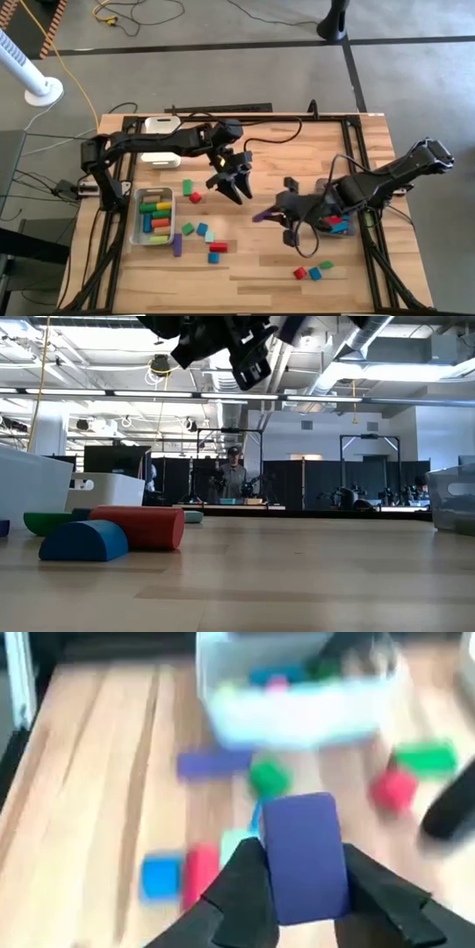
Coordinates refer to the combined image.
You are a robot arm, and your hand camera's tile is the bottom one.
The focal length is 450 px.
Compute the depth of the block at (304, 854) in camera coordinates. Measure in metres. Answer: The camera is 0.089 metres from the block at (304, 854).
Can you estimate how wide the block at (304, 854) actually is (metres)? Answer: Just about 0.015 metres.
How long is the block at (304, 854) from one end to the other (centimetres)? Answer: Roughly 2.5 centimetres at its longest.
